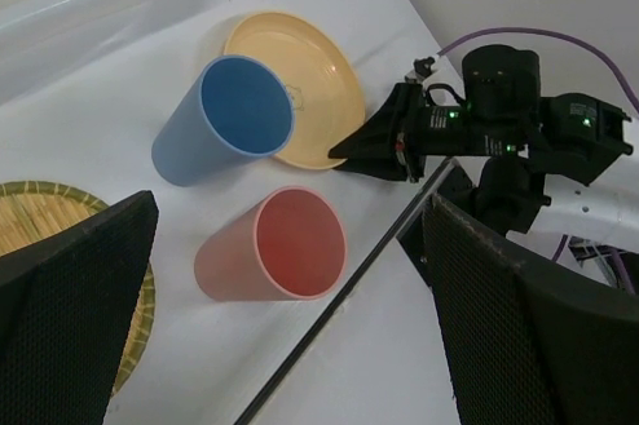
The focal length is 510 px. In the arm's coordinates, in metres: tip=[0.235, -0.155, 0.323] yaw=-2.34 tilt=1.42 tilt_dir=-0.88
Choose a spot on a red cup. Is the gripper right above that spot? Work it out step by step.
Red cup: pixel (282, 242)
Spot straight below the gripper: (53, 327)
Gap right in the image: about 0.160 m
Gap up in the image: about 0.081 m
Image right, in the arm's axes = (cos(yaw), sin(yaw)) = (cos(-2.34), sin(-2.34)) = (-0.696, -0.718)
Image up, in the arm's axes = (-sin(yaw), cos(yaw)) = (0.718, -0.696)
Move = gap right * image right + gap up * image up = 0.160 * (-0.696, -0.718) + 0.081 * (0.718, -0.696) = (-0.053, -0.171) m
New position = tip + move = (0.235, -0.155) + (-0.053, -0.171) = (0.182, -0.326) m
Length of the move = sqrt((-0.053)^2 + (-0.171)^2) = 0.179 m
Lined up (within 0.02 m)? 0.179 >= 0.02, so no
